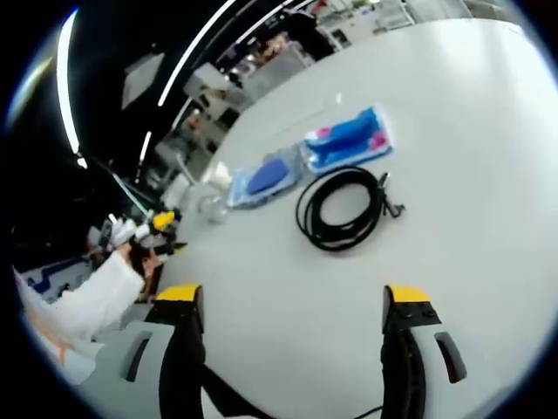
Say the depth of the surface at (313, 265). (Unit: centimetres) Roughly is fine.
20
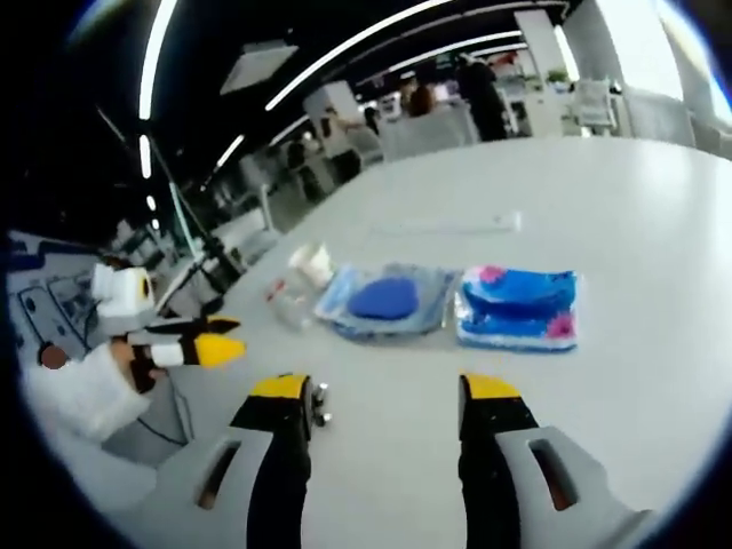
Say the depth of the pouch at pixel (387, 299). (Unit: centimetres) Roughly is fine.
32
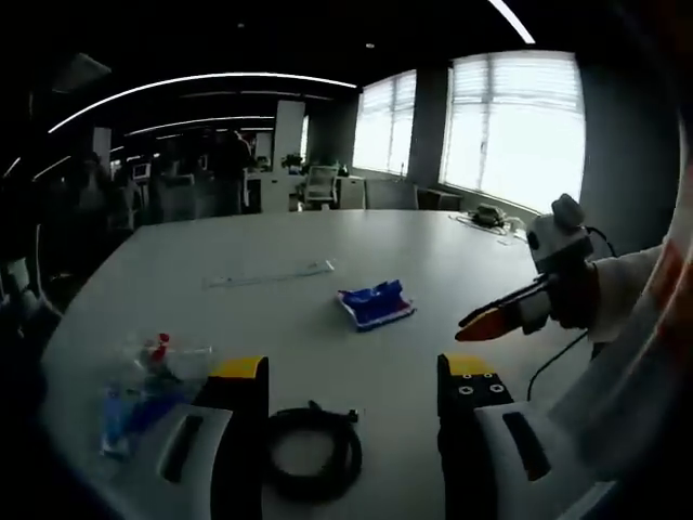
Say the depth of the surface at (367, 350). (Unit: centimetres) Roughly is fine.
32
